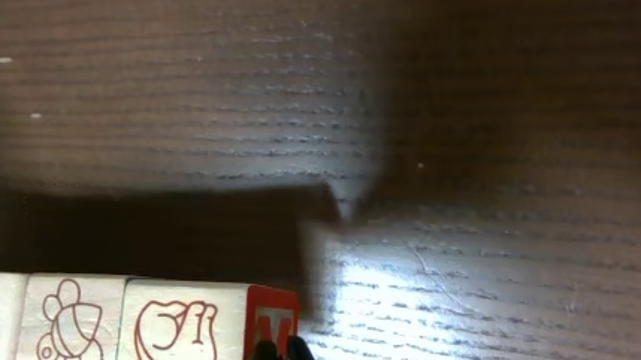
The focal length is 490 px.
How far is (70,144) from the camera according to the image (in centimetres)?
12.9

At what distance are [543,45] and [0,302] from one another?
5.20 inches

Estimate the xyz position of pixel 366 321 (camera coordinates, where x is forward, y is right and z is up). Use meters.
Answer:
(0.122, 0.011, -0.036)

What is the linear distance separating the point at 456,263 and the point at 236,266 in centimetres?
5.5

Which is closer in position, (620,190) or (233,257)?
(620,190)

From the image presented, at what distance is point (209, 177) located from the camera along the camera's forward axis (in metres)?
0.122

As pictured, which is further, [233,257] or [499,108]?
[233,257]

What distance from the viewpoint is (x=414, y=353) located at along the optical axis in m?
0.121

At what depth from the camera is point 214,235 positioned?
12.6cm

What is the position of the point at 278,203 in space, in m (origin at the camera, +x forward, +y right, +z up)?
(0.119, -0.011, -0.006)

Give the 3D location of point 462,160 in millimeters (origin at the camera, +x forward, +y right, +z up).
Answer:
(107, 30, 4)

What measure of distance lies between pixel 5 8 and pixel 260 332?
4.31 inches

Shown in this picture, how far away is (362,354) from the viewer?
0.124m

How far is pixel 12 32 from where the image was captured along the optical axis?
125 millimetres

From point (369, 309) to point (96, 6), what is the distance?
0.102 meters

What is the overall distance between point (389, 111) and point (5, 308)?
10.1 cm

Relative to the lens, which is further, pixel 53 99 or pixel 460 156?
pixel 53 99

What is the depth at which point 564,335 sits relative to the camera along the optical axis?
112mm

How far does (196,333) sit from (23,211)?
0.082 metres

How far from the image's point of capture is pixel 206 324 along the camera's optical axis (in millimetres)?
96

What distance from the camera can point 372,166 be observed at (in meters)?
0.112
